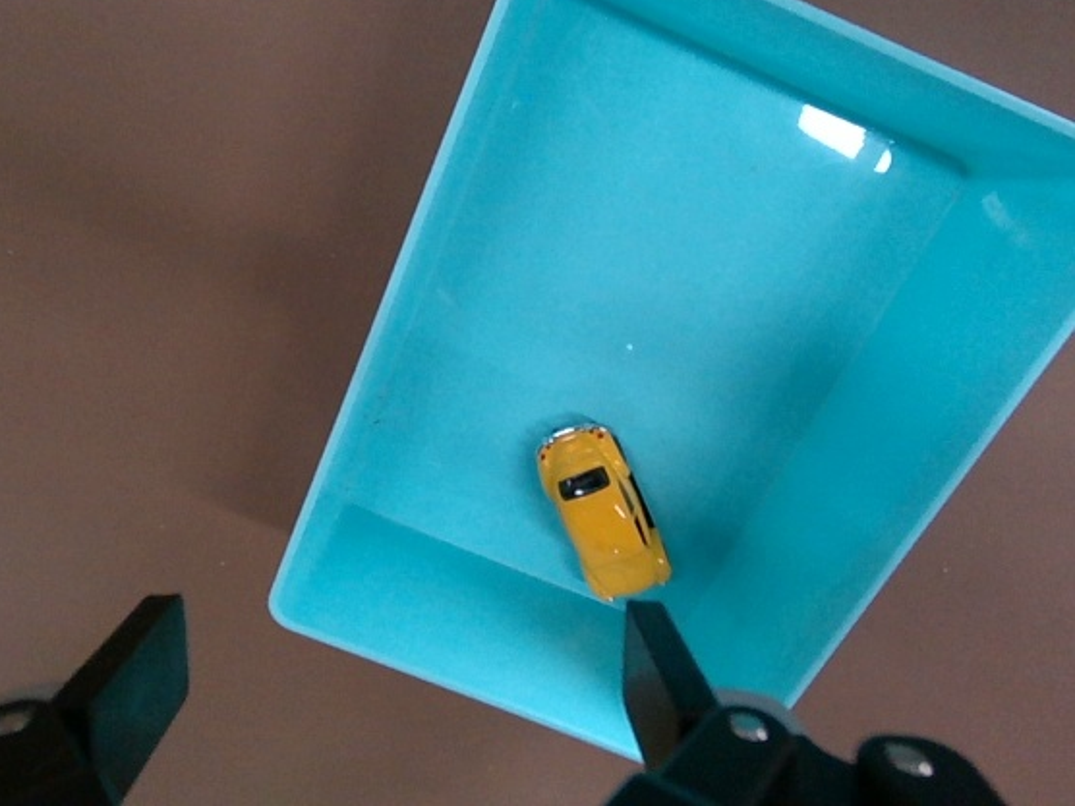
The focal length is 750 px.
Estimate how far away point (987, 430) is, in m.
0.286
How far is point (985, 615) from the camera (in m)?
0.428
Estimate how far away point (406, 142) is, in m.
0.370
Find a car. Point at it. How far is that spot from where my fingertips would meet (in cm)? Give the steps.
Where the fingertips would meet: pixel (411, 617), depth ~ 16.4 cm
Car: pixel (604, 509), depth ~ 38.7 cm
Forward = object depth - fingertip depth = 38.7 - 16.4 = 22.3 cm
Right of the fingertips ~ 8.5 cm
Down from the fingertips ~ 2.5 cm
Total distance = sqrt(forward**2 + right**2 + down**2) = sqrt(22.3**2 + 8.5**2 + 2.5**2) = 24.0 cm
